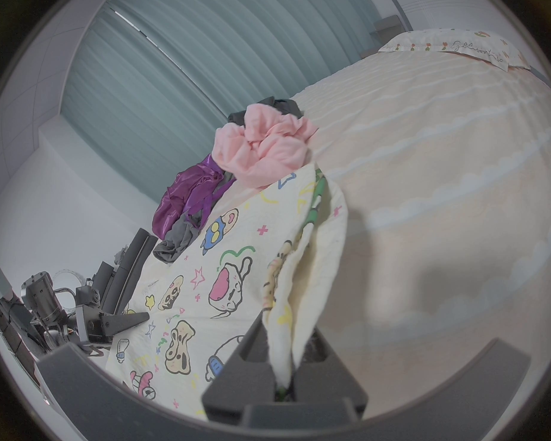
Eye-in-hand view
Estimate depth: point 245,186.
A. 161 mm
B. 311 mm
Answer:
B
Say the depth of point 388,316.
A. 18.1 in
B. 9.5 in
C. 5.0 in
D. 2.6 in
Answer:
D
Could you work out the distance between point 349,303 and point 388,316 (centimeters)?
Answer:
2.6 cm.
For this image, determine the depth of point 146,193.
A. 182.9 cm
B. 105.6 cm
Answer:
A
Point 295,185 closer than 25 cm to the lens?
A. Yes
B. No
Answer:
A
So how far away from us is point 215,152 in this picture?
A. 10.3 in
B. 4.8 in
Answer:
A
